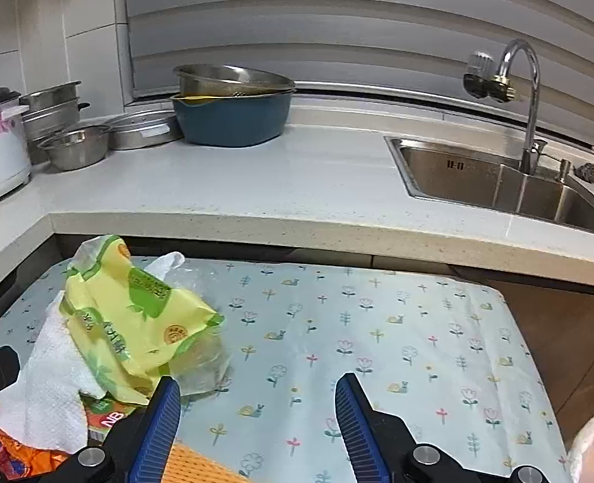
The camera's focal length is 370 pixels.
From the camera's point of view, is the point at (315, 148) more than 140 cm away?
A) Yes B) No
B
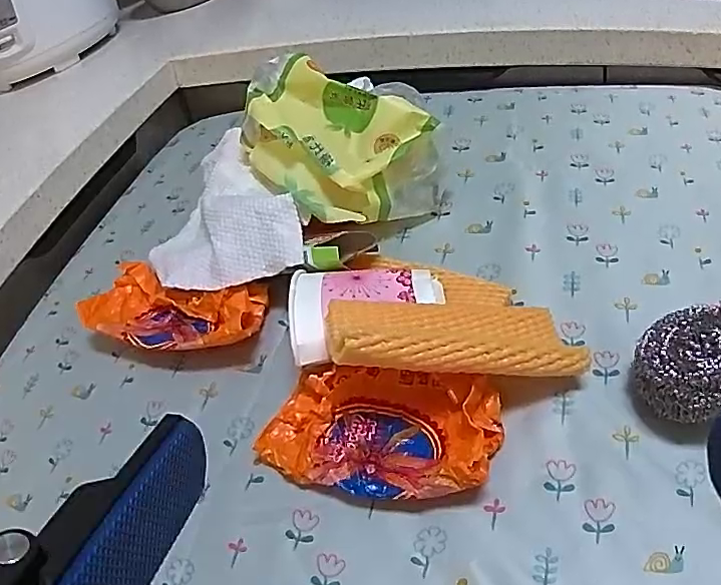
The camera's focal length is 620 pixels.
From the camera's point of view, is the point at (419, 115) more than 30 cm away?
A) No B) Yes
B
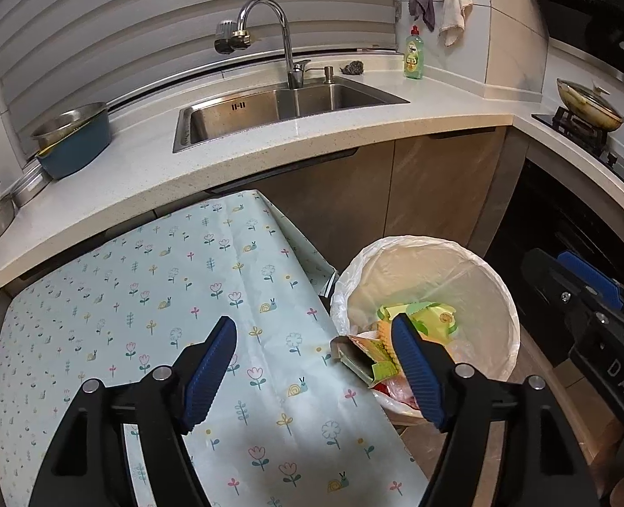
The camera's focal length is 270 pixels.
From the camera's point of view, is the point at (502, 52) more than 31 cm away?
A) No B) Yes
B
